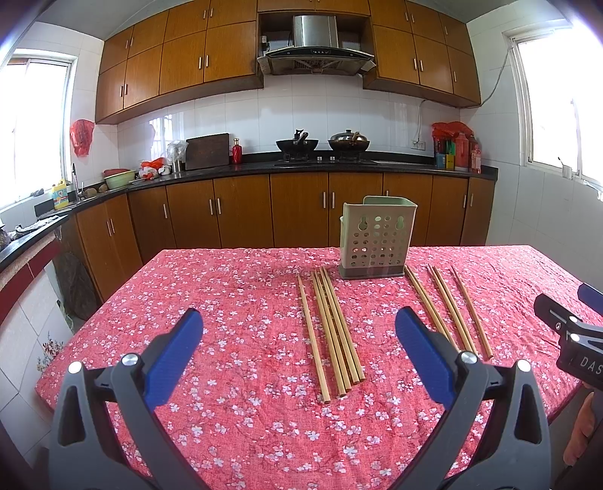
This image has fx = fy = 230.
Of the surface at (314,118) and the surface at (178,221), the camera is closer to the surface at (178,221).
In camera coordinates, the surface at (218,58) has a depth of one hundred twenty-three centimetres.
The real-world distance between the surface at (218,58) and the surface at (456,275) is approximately one hundred ninety-four centimetres.
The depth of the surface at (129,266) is one hundred forty-three centimetres.
